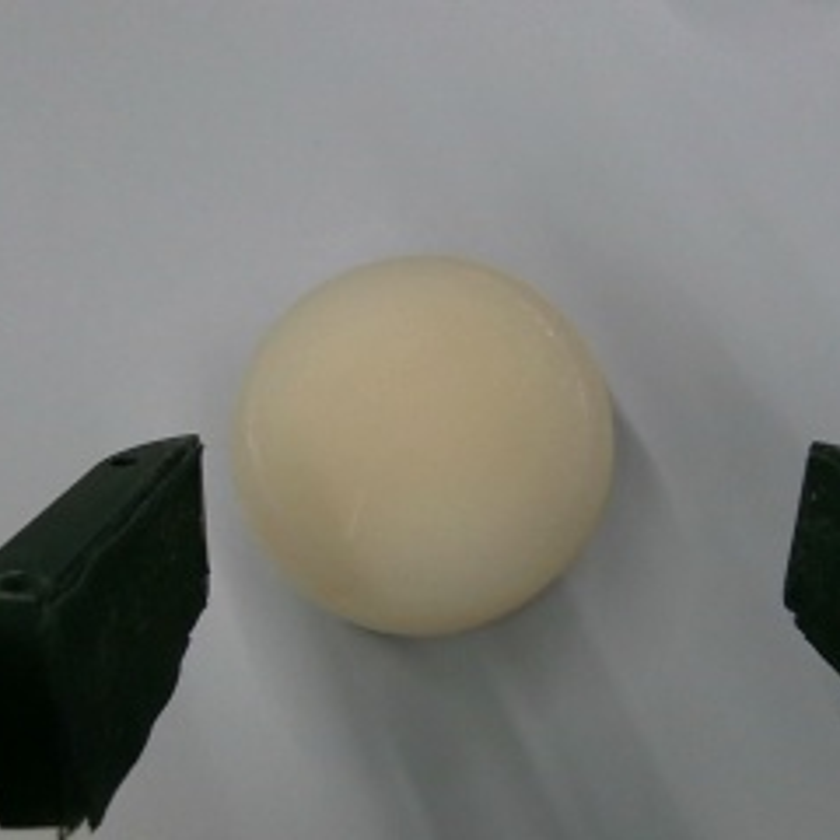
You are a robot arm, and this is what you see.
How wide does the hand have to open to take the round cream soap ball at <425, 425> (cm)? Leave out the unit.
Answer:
6.1
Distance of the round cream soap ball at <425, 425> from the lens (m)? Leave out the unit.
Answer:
0.118
